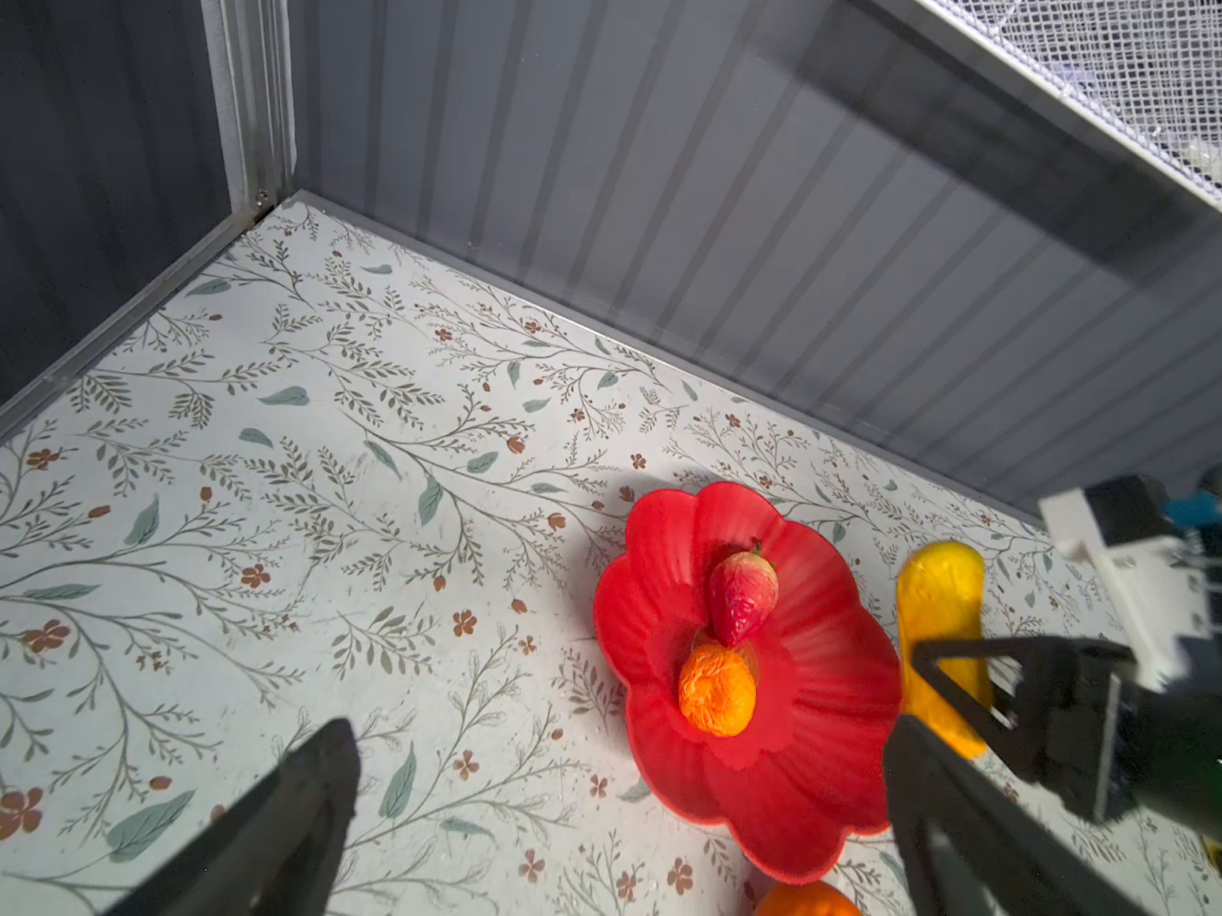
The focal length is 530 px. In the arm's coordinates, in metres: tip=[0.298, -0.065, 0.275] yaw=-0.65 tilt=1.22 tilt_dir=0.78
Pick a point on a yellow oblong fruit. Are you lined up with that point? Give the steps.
Yellow oblong fruit: at (939, 601)
Where the gripper would land, going straight down: (428, 881)
Error right in the image: about 0.252 m
Error up in the image: about 0.119 m
Image right, in the arm's axes = (cos(yaw), sin(yaw)) = (cos(-0.65), sin(-0.65)) = (0.796, -0.605)
Image up, in the arm's axes = (-sin(yaw), cos(yaw)) = (0.605, 0.796)
Move = error right * image right + error up * image up = 0.252 * (0.796, -0.605) + 0.119 * (0.605, 0.796) = (0.273, -0.058) m
Target = tip + move = (0.298, -0.065) + (0.273, -0.058) = (0.571, -0.123) m
Length of the move = sqrt(0.273^2 + (-0.058)^2) = 0.279 m
Lined up (within 0.02 m)? 0.279 >= 0.02, so no
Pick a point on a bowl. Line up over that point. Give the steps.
Bowl: at (805, 757)
Where the gripper would land, going straight down: (428, 881)
Error right in the image: about 0.251 m
Error up in the image: about 0.071 m
Image right, in the arm's axes = (cos(yaw), sin(yaw)) = (cos(-0.65), sin(-0.65)) = (0.796, -0.605)
Image up, in the arm's axes = (-sin(yaw), cos(yaw)) = (0.605, 0.796)
Move = error right * image right + error up * image up = 0.251 * (0.796, -0.605) + 0.071 * (0.605, 0.796) = (0.243, -0.095) m
Target = tip + move = (0.298, -0.065) + (0.243, -0.095) = (0.541, -0.160) m
Length of the move = sqrt(0.243^2 + (-0.095)^2) = 0.261 m
Lined up before the move (within 0.02 m)? 0.261 >= 0.02, so no
